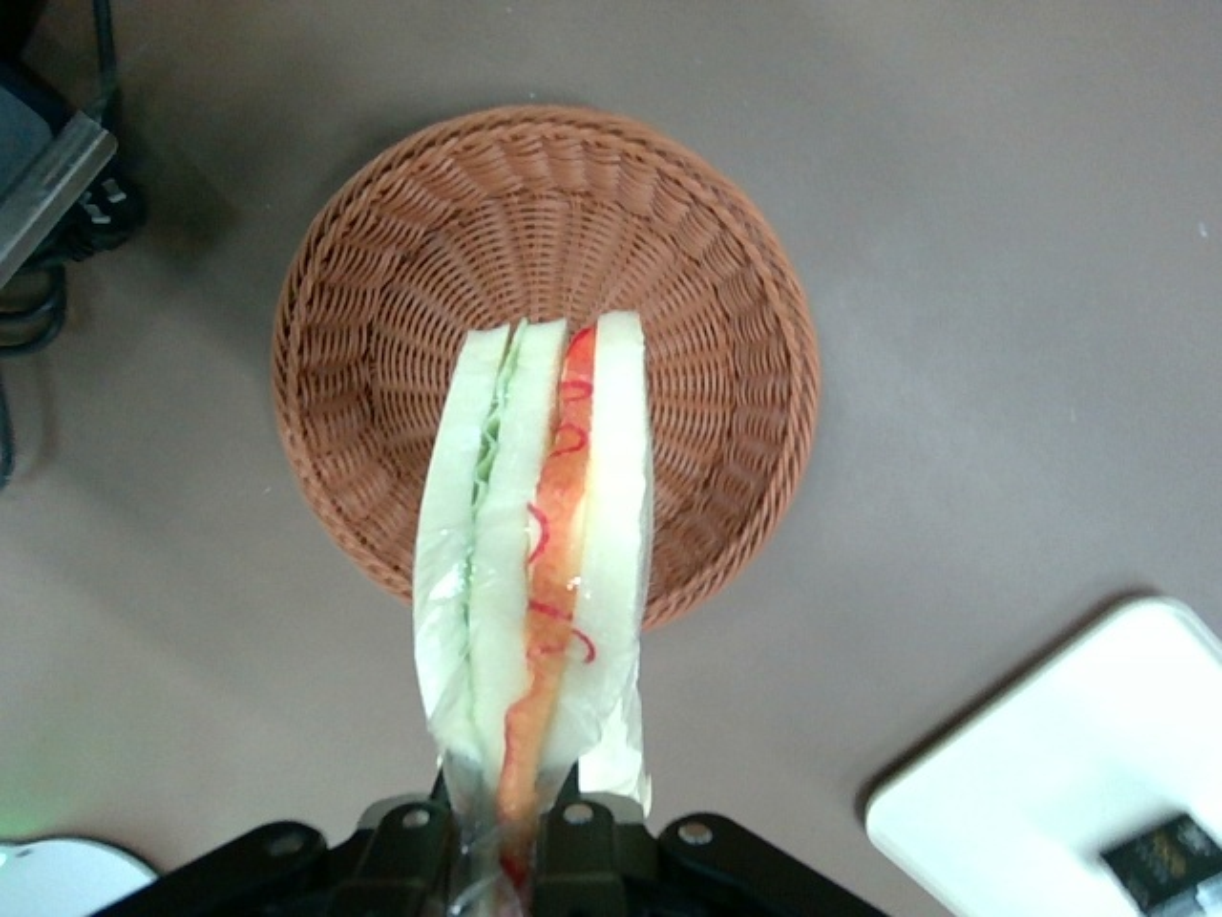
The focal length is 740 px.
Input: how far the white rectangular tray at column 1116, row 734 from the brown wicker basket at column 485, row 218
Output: Somewhere around 54.7 centimeters.
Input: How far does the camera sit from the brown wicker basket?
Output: About 41.0 centimeters from the camera.
